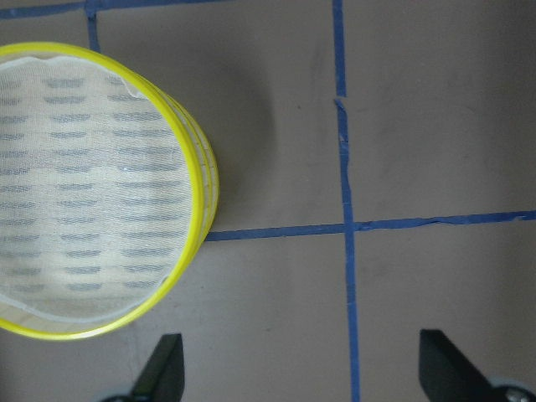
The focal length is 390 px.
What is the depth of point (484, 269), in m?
0.415
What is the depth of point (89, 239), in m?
0.327
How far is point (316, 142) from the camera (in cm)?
39.7
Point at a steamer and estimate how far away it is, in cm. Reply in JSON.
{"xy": [85, 193], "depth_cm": 32.2}
